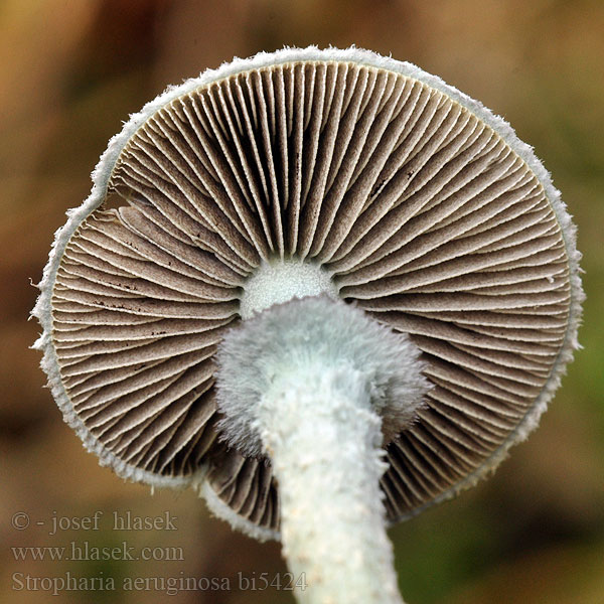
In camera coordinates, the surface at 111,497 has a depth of thirteen centimetres.
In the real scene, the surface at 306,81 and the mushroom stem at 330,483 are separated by three centimetres, point to point.
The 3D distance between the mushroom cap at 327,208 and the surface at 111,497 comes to five centimetres.
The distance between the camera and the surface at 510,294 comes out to ten centimetres.
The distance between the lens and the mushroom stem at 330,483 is eight centimetres.
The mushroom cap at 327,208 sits ten centimetres from the camera.
